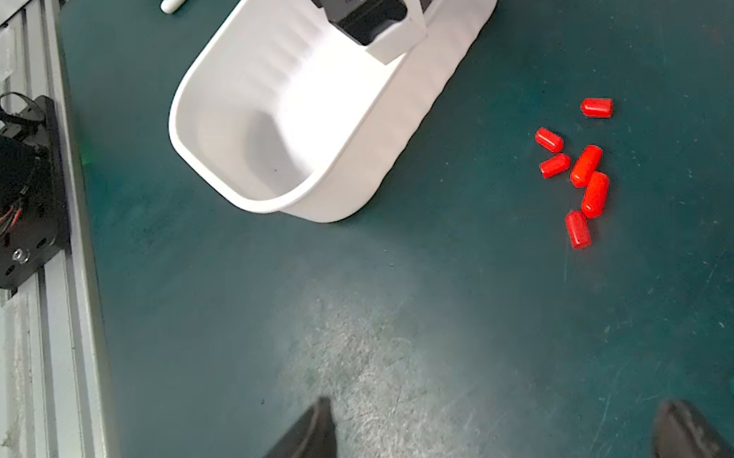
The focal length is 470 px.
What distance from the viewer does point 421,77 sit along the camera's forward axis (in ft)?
1.021

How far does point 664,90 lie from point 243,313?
32.0 centimetres

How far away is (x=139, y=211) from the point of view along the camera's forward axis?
1.555 ft

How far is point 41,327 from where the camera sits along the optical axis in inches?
18.92

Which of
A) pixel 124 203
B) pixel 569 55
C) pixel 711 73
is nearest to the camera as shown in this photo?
pixel 711 73

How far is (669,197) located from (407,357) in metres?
0.178

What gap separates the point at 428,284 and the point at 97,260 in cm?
31.2

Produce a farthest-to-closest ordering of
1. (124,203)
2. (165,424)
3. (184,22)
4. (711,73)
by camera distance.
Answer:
(184,22) > (124,203) > (165,424) > (711,73)

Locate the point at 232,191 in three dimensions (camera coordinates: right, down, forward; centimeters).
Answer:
(-8.2, -2.5, 33.7)

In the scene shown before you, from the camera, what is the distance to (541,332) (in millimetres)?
258

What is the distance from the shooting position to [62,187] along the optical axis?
0.535m

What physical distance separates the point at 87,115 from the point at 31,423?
0.281 meters

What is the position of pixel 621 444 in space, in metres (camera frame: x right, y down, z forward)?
(0.125, 0.099, 0.222)

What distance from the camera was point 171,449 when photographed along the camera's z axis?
36.6cm

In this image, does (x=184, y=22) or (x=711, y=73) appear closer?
(x=711, y=73)

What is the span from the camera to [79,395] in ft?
1.408

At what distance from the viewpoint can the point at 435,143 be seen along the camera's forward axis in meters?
0.335

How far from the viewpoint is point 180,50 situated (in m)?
0.533

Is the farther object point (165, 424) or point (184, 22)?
point (184, 22)

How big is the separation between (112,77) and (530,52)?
46.1 centimetres

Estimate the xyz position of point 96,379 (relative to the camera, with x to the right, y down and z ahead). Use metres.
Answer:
(-0.190, 0.099, 0.426)

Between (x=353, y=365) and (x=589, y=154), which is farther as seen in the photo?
(x=353, y=365)

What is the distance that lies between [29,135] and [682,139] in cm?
63.3
